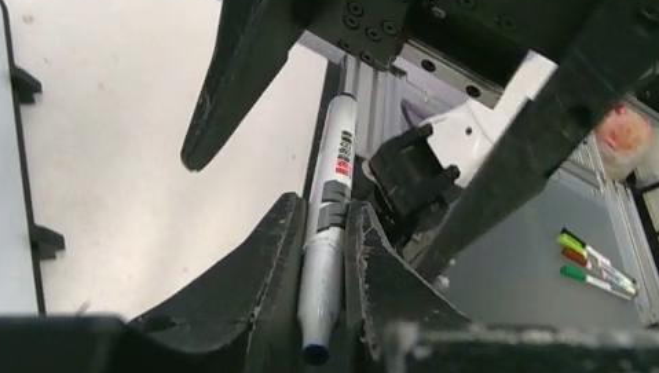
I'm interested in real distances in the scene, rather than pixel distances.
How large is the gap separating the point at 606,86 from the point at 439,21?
8.2cm

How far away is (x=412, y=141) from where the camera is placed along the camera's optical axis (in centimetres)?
54.1

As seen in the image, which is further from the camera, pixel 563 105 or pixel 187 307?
pixel 563 105

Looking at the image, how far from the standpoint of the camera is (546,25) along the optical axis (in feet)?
0.57

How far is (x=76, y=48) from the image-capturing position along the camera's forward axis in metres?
0.59

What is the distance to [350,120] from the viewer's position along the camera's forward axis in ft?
0.61

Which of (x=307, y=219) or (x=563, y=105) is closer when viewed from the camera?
(x=307, y=219)

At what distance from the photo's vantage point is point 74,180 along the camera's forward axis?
51.1 cm

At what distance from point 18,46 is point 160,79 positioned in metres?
0.13

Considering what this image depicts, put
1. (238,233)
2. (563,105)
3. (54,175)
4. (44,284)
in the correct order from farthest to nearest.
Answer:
(238,233) → (54,175) → (44,284) → (563,105)

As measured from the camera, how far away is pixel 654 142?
8.437 feet

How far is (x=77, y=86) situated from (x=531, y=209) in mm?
618

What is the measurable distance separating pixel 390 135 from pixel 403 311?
2.295 ft

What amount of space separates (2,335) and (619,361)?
0.04m

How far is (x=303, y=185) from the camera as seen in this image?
25.48 inches

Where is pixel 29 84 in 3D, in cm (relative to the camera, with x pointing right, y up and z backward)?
(-25.6, 8.7, -50.8)

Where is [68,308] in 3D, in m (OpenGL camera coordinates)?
(-0.194, -0.090, -0.455)

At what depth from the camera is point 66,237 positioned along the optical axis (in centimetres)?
48.2

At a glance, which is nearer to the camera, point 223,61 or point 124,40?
point 223,61

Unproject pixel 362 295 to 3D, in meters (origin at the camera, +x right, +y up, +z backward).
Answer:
(0.005, -0.015, -0.086)

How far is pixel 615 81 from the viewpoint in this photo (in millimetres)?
155

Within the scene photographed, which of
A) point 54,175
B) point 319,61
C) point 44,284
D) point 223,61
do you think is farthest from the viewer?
point 319,61

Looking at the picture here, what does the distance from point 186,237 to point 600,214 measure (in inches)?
27.51
